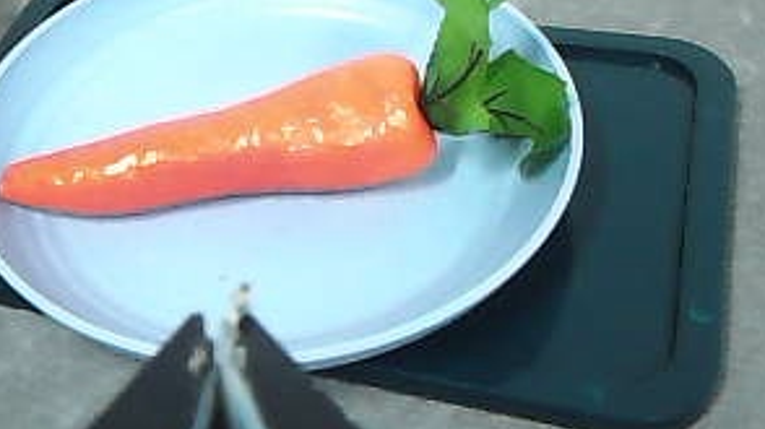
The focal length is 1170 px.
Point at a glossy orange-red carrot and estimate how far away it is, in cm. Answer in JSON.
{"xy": [225, 141], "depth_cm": 35.8}
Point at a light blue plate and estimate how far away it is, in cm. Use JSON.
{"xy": [123, 63], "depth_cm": 42.3}
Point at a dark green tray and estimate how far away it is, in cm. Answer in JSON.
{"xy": [646, 256], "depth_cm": 34.7}
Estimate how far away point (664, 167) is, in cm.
37.2
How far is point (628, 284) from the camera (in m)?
0.341
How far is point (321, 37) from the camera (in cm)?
42.4
